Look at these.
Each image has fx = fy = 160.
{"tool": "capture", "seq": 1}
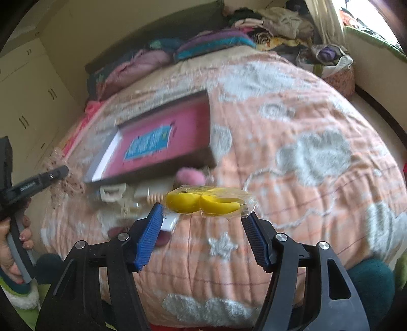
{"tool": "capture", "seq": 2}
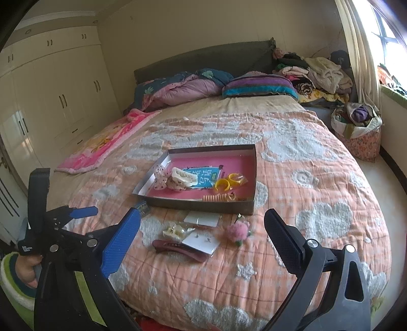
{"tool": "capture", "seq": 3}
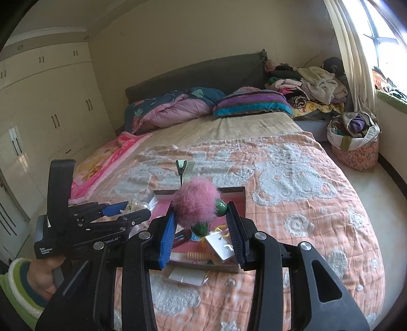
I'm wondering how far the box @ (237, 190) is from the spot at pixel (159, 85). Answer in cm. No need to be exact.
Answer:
213 cm.
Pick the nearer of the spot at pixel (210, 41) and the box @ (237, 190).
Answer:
The box @ (237, 190).
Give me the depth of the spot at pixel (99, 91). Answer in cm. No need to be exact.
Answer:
226 cm.
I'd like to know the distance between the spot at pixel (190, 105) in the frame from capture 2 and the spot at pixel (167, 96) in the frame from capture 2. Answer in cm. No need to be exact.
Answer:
27 cm.
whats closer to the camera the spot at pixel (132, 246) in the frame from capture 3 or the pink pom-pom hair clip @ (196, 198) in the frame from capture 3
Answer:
The spot at pixel (132, 246) in the frame from capture 3.
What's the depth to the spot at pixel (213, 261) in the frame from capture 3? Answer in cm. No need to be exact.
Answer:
27 cm.
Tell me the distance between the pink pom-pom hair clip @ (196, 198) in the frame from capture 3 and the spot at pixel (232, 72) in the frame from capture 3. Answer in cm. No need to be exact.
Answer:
205 cm.
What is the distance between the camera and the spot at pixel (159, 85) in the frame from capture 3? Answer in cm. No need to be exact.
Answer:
199 cm.
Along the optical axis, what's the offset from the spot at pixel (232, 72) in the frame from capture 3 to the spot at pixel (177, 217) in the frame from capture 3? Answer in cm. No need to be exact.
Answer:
-159 cm.
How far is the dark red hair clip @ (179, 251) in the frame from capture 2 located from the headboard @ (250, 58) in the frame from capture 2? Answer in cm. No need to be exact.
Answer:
215 cm.
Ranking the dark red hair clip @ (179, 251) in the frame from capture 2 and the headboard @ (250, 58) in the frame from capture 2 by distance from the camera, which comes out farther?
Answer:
The headboard.
